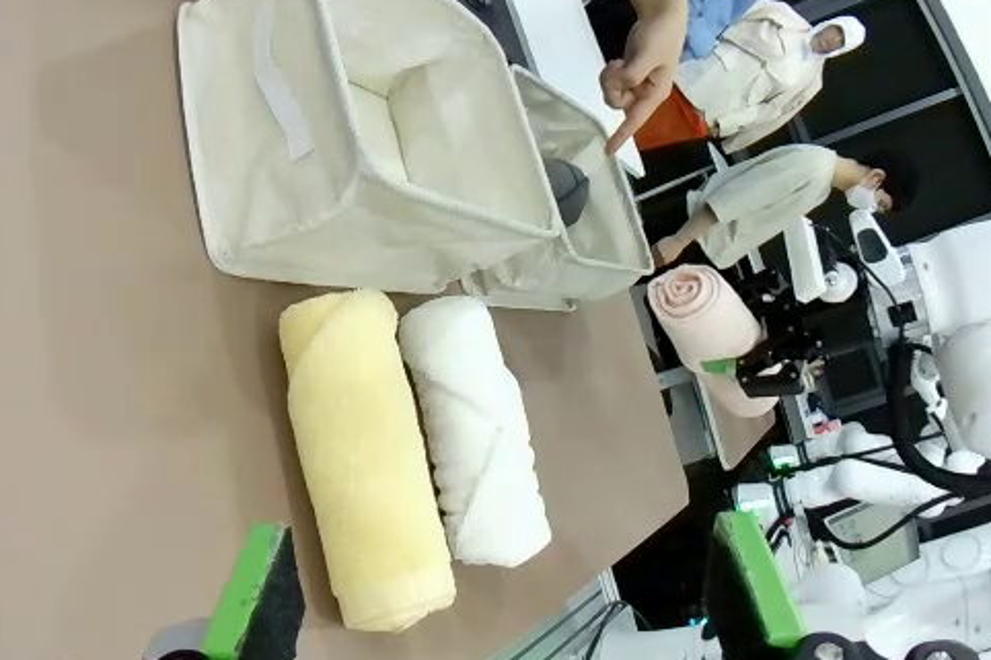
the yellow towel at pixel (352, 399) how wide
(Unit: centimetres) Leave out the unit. 7.6
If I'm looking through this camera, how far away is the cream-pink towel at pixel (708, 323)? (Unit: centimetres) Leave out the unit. 65.3
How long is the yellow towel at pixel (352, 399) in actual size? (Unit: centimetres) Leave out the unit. 21.2
